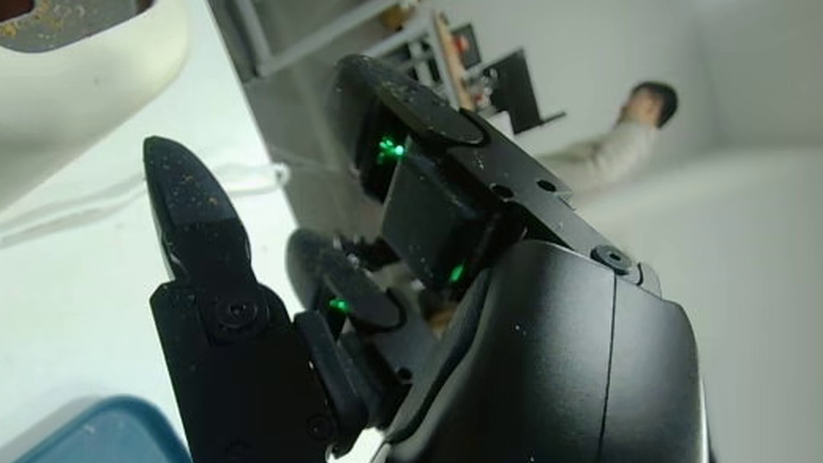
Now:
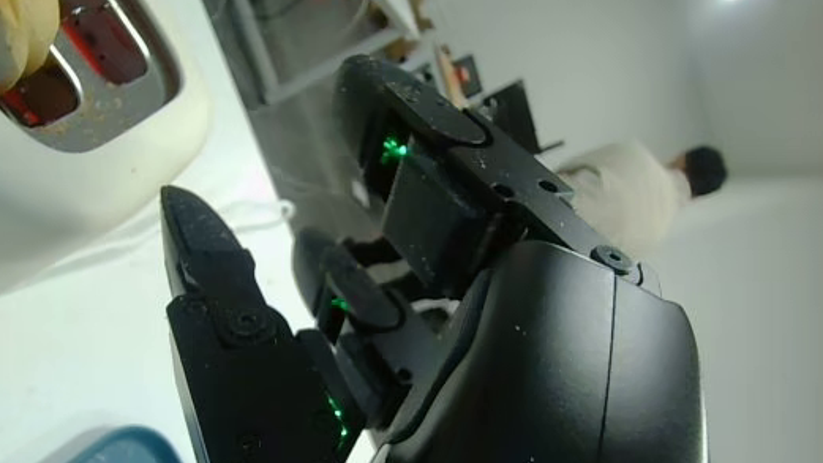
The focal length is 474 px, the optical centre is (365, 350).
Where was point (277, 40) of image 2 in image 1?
[269, 9]
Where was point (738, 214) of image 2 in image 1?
[742, 185]
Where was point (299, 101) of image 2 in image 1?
[293, 73]
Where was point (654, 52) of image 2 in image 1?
[657, 18]
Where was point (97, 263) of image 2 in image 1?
[79, 224]
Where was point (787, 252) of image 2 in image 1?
[790, 223]
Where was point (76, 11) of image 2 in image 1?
out of view
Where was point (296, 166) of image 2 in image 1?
[291, 141]
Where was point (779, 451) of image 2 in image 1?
[779, 423]
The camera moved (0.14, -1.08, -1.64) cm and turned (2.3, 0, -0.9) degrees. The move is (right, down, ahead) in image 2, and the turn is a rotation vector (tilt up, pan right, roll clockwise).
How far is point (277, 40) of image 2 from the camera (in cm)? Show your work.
Match in image 1: (269, 9)
Lens distortion: small
Without the rotation = (269, 9) rotated by (-2.3, 0, 0.9) degrees = (277, 36)
Disparity in y = 36 - 40 = -4 px, too small to triangulate
Estimated depth ≈ 259.9 cm
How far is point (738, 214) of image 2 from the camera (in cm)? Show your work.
Match in image 1: (742, 185)
Lens distortion: small
Without the rotation = (742, 185) rotated by (-2.3, 0, 0.9) degrees = (740, 212)
Disparity in x = 740 - 738 = 2 px, too small to triangulate
Estimated depth ≈ 323.5 cm
